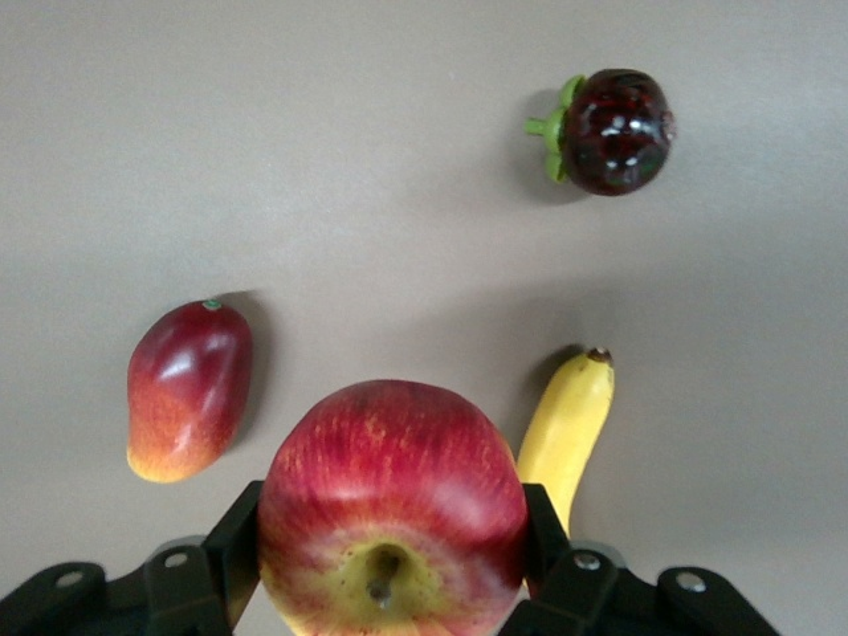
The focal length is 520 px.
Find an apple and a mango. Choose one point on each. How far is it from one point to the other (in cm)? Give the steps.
Apple: pixel (390, 497), depth ~ 11.3 cm
Mango: pixel (188, 387), depth ~ 28.0 cm
Gap in the image plane ~ 12.3 cm
Depth gap = 28.0 - 11.3 = 16.7 cm
Straight-line distance = sqrt(gap in the image plane**2 + depth gap**2) = sqrt(12.3**2 + 16.7**2) = 20.7 cm
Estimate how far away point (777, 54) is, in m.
0.279
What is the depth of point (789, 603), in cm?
36.2
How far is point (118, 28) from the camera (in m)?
0.288
